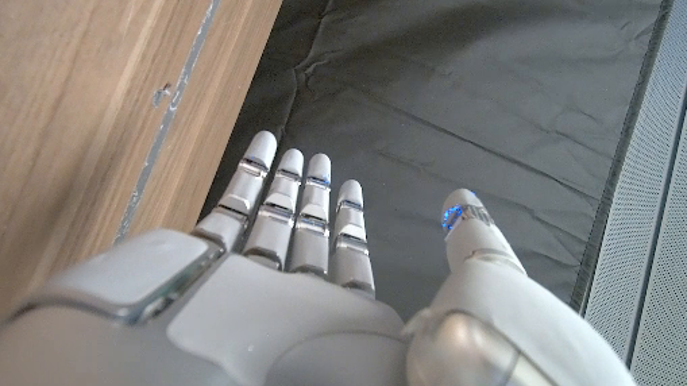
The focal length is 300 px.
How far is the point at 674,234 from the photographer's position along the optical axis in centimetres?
120.8

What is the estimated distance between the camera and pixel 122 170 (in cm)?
21.7

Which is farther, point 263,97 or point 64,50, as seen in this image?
point 263,97

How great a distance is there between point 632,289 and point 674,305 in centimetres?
12.7

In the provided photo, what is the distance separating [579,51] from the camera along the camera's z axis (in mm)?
716

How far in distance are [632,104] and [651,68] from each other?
0.094 metres

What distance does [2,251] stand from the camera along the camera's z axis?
0.137m

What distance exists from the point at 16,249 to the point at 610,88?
3.347 ft

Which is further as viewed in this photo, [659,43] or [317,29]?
[659,43]

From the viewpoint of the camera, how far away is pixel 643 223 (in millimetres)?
1215

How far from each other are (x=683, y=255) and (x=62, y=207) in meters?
1.794

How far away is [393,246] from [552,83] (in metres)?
0.513

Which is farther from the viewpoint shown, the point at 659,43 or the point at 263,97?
the point at 659,43

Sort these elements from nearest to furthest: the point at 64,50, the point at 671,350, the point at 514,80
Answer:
the point at 64,50
the point at 514,80
the point at 671,350

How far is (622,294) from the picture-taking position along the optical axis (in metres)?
1.155

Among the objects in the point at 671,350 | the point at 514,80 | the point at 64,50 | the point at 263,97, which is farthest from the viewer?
the point at 671,350

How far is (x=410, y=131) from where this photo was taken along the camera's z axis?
0.615 m

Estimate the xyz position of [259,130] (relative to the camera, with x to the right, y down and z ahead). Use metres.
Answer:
(-0.157, -0.107, 0.561)

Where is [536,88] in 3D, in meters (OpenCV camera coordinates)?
(0.434, -0.216, 0.690)

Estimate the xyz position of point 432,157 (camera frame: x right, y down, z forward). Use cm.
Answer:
(18.2, -6.7, 62.1)

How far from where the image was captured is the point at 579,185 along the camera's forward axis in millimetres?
711

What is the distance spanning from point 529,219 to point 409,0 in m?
0.511

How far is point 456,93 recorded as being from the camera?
64.5 centimetres
